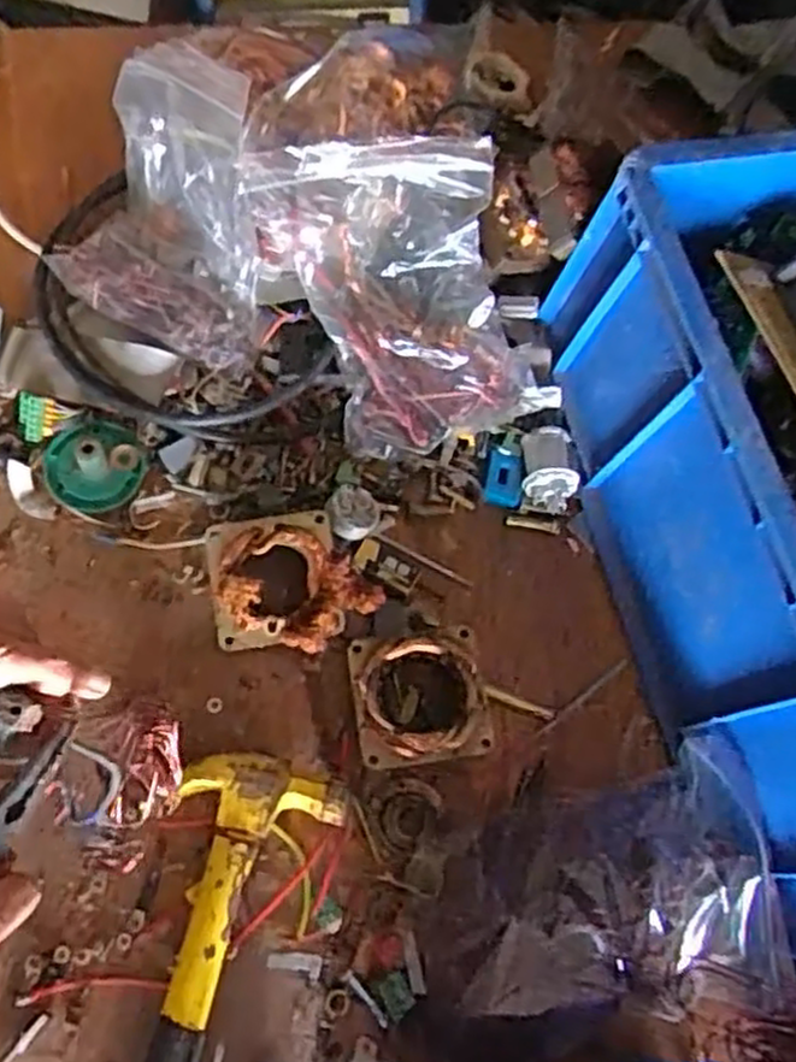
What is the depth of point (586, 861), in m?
0.483
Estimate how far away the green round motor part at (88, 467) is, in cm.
60.0
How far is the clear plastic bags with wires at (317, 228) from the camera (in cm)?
59.7
